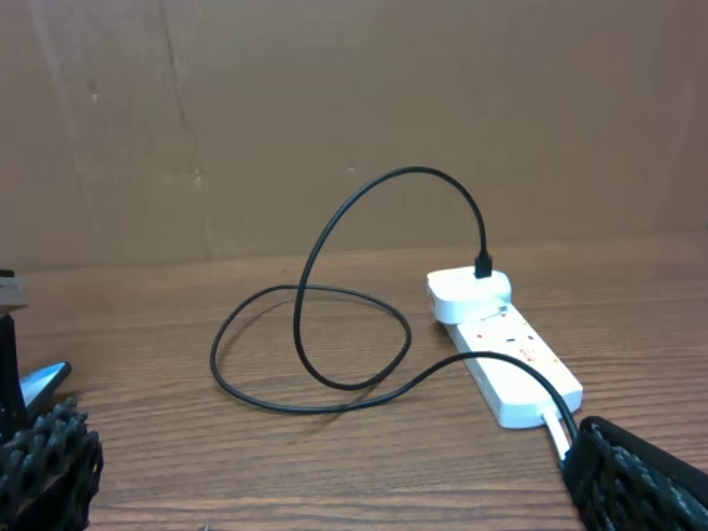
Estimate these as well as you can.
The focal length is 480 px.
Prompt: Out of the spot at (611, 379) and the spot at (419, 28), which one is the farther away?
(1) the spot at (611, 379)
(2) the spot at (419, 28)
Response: 2

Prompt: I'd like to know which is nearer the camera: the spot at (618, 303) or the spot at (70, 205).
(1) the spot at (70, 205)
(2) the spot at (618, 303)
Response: 2

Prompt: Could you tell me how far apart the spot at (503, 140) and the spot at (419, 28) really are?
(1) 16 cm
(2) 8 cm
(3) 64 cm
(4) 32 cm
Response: 1

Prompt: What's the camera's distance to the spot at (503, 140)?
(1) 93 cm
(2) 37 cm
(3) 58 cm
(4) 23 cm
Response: 3

